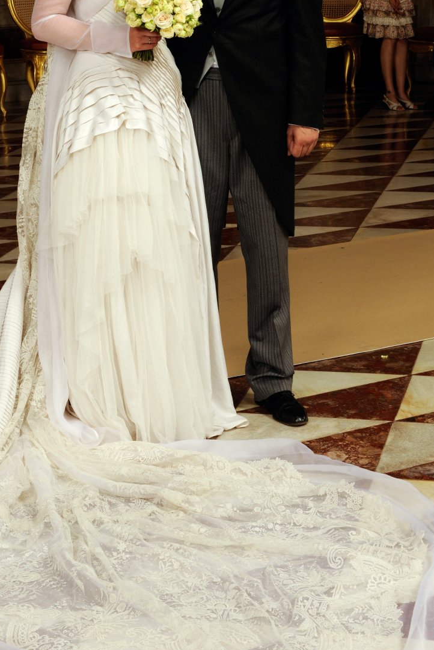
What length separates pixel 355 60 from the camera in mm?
11745

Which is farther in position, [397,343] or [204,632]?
[397,343]

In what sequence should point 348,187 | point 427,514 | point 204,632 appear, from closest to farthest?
point 204,632, point 427,514, point 348,187

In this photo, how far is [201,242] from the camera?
3352 mm

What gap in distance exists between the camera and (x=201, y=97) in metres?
3.40

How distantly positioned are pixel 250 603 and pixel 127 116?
4.39ft

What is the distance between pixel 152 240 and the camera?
3.15 metres

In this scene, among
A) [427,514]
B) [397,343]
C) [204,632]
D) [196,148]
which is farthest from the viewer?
[397,343]

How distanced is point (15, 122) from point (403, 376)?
7.09 metres

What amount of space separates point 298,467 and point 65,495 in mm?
575

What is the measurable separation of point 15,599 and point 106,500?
443mm

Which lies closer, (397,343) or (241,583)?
(241,583)

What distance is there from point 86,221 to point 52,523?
799mm

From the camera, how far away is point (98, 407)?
3209 mm

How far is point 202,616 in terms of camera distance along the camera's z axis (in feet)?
7.69

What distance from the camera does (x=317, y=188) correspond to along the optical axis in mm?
7130

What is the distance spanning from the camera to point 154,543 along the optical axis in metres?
2.64

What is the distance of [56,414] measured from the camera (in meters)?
3.22

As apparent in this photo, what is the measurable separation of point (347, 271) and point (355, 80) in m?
7.26

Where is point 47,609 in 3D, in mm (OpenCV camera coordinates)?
(-329, 551, 2400)

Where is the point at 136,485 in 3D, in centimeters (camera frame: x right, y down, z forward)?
(-19, 38, 290)

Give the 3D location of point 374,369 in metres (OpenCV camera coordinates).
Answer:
(0.51, 0.14, 3.96)

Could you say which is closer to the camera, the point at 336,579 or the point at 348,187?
the point at 336,579
